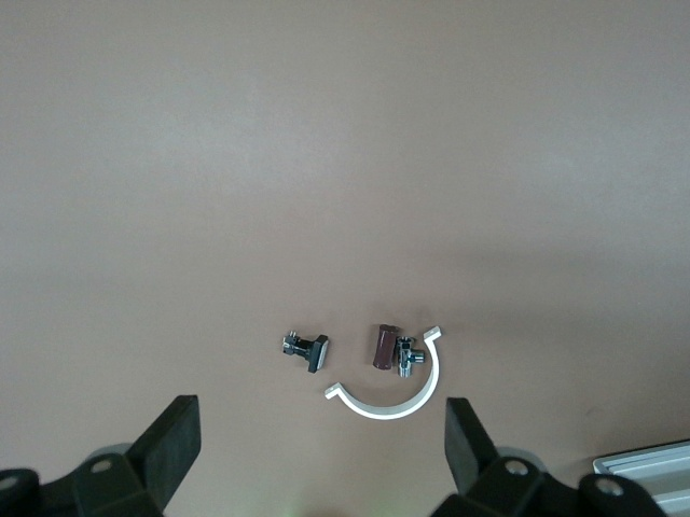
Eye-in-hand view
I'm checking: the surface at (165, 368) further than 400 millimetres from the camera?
yep
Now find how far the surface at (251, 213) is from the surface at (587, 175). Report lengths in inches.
18.7 inches
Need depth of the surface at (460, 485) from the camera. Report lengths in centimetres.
13.2 centimetres
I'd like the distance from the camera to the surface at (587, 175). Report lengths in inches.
22.6 inches
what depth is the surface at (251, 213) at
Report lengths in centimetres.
61.1 centimetres
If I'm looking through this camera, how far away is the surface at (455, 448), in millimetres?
143 millimetres
